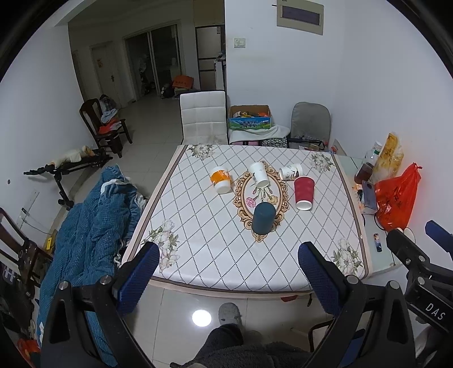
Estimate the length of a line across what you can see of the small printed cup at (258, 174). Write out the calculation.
Physical size ≈ 11.1 cm
Edges: (253, 163), (265, 186)
Size in pixels = √((265 − 253)² + (186 − 163)²) = 26 px
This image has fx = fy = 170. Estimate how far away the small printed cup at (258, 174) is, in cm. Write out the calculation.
Depth = focal length × physical size ÷ size in pixels = 170 × 11.1 ÷ 26 = 72.6 cm
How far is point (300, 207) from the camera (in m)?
0.628
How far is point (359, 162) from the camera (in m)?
0.850
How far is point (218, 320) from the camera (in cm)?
93.5
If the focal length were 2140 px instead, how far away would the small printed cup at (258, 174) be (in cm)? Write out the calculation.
Depth = focal length × physical size ÷ size in pixels = 2140 × 11.1 ÷ 26 = 913.6 cm
